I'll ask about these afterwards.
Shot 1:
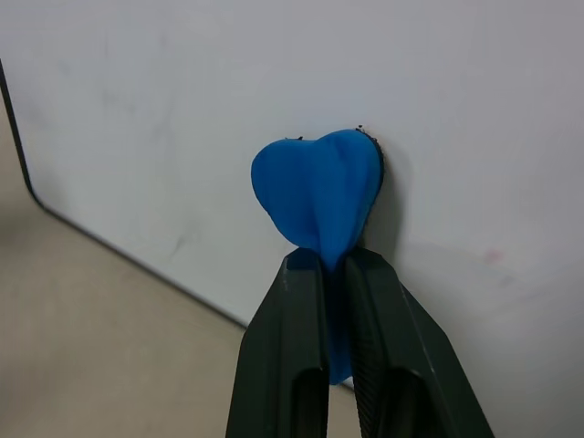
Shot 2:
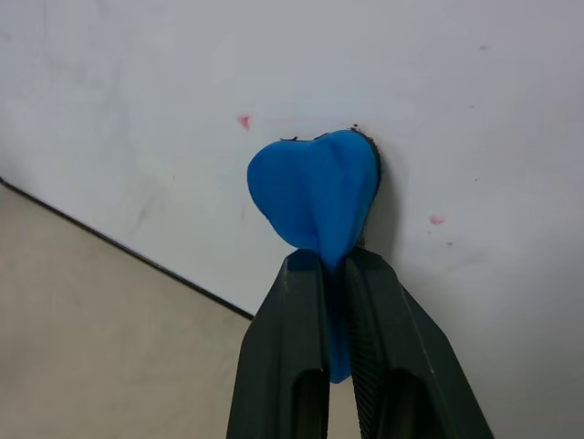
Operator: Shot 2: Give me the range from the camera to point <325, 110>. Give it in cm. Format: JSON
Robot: {"result_cm": 9.5}
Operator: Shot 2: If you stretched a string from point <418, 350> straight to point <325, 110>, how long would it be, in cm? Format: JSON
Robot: {"result_cm": 6.2}
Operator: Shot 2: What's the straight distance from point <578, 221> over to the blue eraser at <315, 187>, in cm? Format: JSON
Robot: {"result_cm": 6.1}
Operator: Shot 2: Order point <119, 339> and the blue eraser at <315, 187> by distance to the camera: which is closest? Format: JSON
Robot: {"result": "blue eraser at <315, 187>"}
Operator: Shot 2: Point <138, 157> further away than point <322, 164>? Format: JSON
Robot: {"result": true}
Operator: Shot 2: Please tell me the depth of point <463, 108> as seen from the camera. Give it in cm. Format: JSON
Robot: {"result_cm": 8.0}
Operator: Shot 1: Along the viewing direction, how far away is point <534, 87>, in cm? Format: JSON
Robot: {"result_cm": 7.3}
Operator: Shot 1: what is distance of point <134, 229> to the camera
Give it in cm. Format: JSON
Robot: {"result_cm": 16.8}
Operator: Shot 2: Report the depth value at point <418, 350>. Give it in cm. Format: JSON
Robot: {"result_cm": 6.2}
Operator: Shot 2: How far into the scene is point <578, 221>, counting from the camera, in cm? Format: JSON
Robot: {"result_cm": 8.2}
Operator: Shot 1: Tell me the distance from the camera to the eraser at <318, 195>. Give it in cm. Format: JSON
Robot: {"result_cm": 9.1}
